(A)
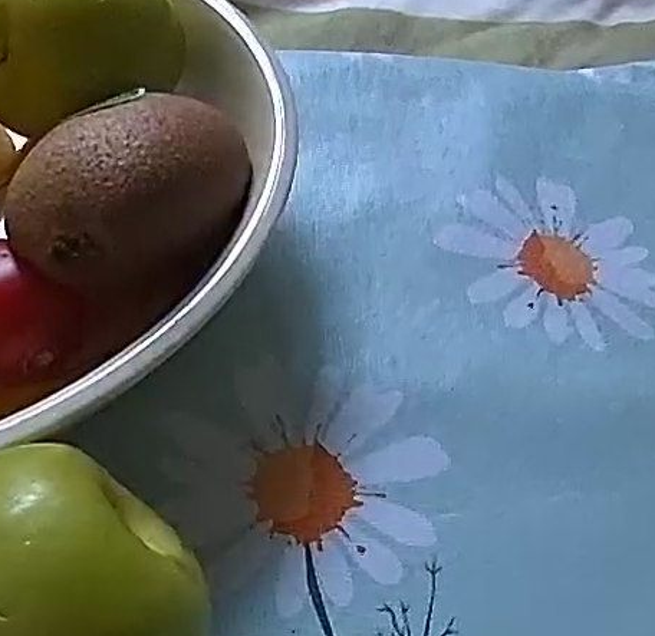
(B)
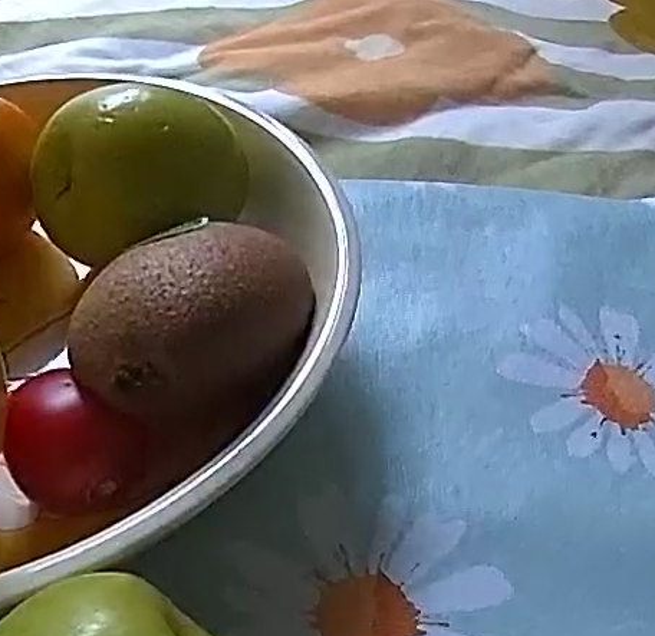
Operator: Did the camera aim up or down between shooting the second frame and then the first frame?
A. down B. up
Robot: A
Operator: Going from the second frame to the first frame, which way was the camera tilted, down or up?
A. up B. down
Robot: B
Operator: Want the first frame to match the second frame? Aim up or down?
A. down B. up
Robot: B
